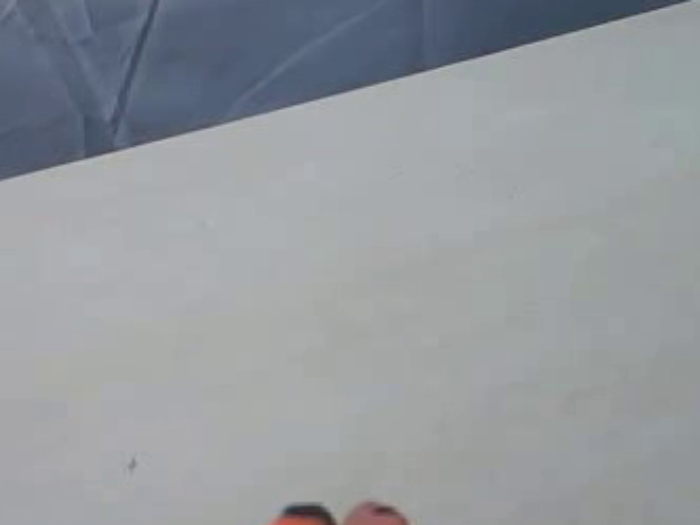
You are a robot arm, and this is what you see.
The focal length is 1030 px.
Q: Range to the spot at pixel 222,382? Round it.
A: 19 in
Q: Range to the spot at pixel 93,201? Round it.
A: 24 in
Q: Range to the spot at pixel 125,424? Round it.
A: 19 in
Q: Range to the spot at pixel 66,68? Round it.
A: 30 in
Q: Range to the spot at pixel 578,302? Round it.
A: 21 in
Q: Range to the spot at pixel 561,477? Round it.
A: 18 in
